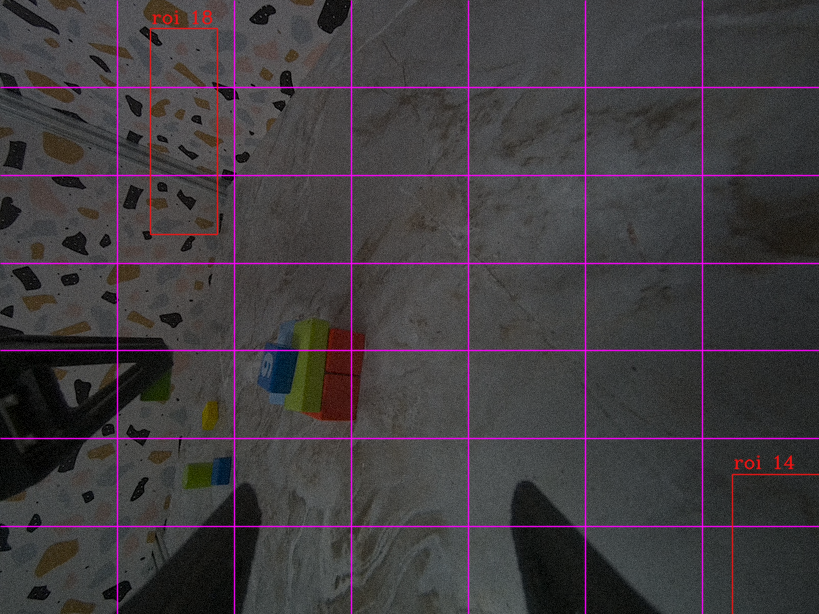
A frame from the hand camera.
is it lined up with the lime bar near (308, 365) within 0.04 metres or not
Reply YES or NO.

NO.

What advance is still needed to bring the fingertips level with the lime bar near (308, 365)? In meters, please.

0.131

